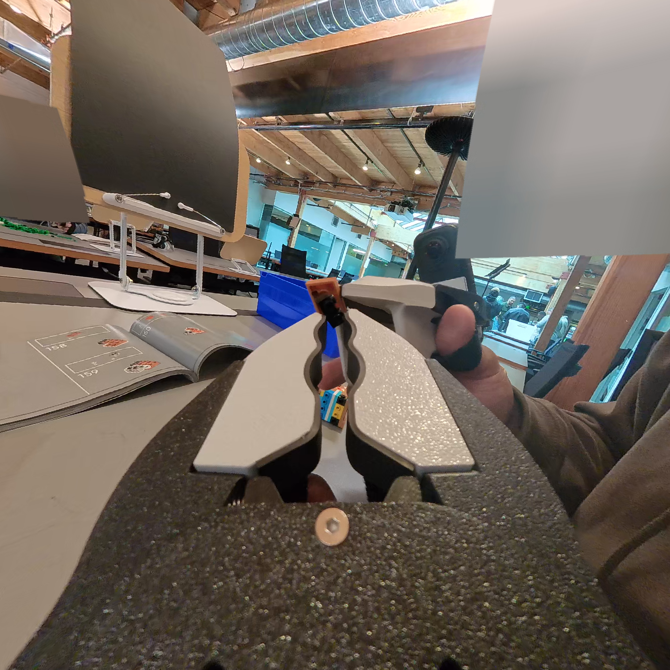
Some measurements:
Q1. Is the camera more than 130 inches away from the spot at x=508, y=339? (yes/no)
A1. yes

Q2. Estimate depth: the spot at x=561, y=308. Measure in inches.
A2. Relative to the camera, the spot at x=561, y=308 sits at a depth of 186.1 inches.

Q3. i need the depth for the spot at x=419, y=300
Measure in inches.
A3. The scene depth at the spot at x=419, y=300 is 6.0 inches.

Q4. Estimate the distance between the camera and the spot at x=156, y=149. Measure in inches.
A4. The estimated depth of the spot at x=156, y=149 from the camera is 20.3 inches.

